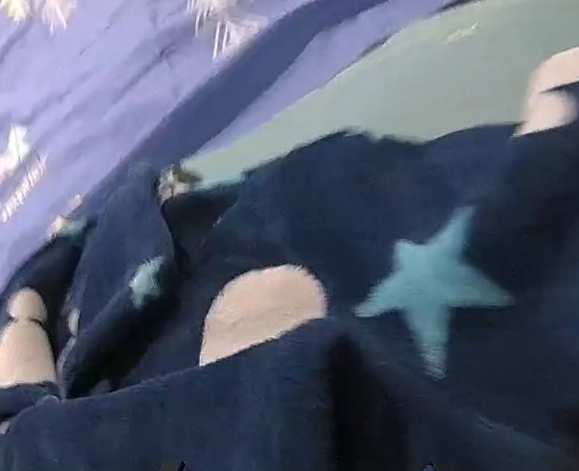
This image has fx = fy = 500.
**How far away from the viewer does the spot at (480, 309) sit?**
approx. 140 mm

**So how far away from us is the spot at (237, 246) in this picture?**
approx. 223 mm

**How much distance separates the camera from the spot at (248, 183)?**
approx. 247 mm

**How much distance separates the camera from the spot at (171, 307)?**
approx. 228 mm

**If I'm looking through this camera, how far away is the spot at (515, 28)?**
approx. 341 mm

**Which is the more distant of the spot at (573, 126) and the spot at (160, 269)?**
the spot at (160, 269)

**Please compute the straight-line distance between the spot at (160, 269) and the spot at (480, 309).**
approx. 148 mm

